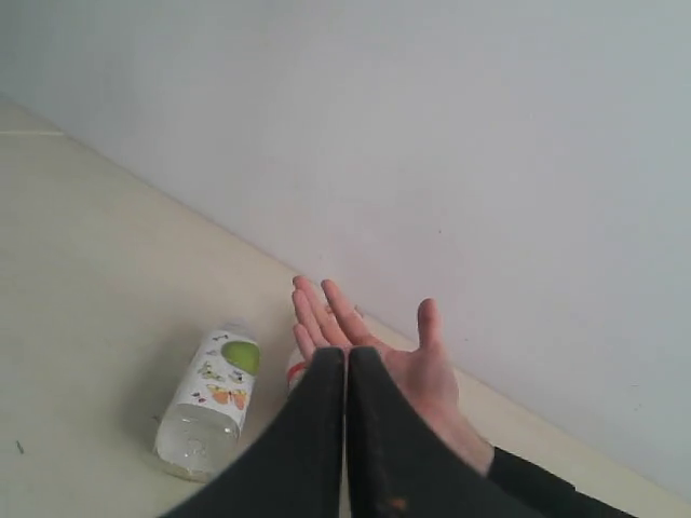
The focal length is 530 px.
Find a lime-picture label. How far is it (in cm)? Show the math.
Position in the image: (212, 399)
Endpoints: (191, 363), (252, 386)
Span in pixels = sqrt((252 - 191)^2 + (386 - 363)^2) = 65 px
True span: about 5.7 cm
Distance = focal length * true span / span in pixels = 530 * 5.7 / 65 = 46.5 cm
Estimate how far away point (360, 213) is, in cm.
76.6
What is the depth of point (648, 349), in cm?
62.8
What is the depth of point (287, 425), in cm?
8.3
